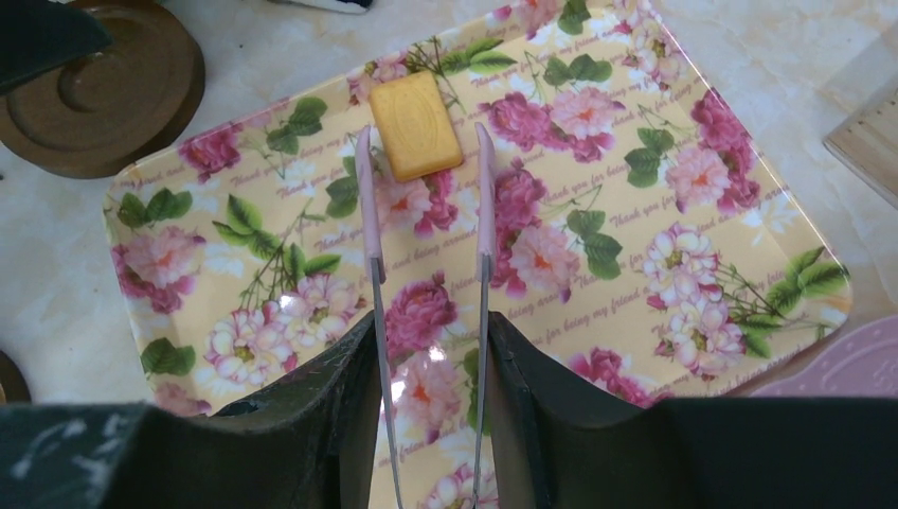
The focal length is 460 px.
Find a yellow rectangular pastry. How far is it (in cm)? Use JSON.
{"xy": [410, 111], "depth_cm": 23.0}
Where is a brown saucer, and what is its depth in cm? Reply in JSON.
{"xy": [107, 108], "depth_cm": 24.0}
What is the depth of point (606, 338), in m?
0.206
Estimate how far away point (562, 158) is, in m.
0.230
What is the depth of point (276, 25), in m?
0.262
